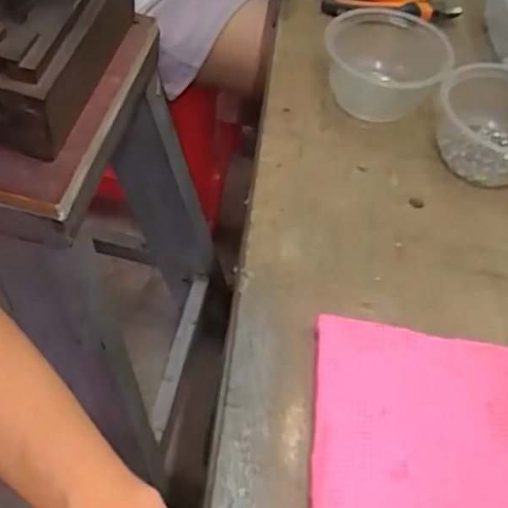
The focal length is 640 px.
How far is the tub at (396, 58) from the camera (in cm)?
60.6
